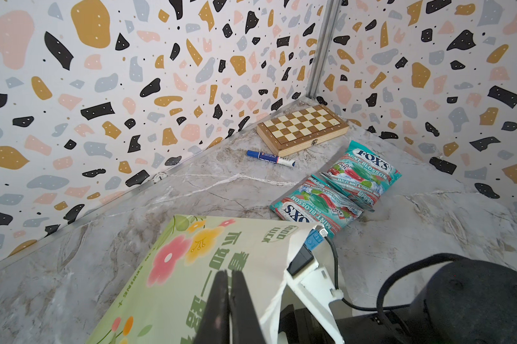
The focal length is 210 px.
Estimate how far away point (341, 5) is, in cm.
62.0
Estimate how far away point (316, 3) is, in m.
0.596
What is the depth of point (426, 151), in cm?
61.6
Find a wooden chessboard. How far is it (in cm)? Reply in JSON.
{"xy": [294, 131], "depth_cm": 60.9}
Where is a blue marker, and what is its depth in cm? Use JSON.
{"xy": [265, 156], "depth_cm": 57.1}
